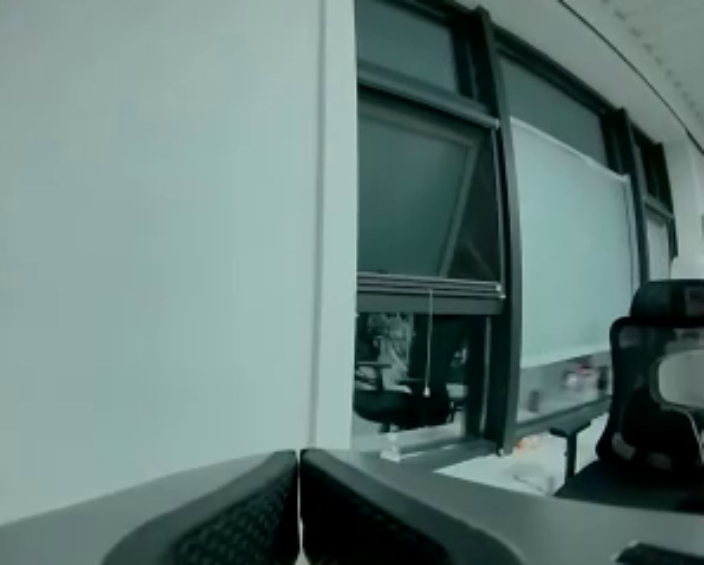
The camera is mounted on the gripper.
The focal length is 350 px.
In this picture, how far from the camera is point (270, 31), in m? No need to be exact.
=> ~0.77 m
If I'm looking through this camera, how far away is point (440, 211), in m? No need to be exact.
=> ~1.45 m
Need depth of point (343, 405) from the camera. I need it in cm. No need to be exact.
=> ~80 cm
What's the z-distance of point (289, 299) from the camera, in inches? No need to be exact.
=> ~30 in
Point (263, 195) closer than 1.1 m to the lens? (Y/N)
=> Y
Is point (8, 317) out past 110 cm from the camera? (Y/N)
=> N
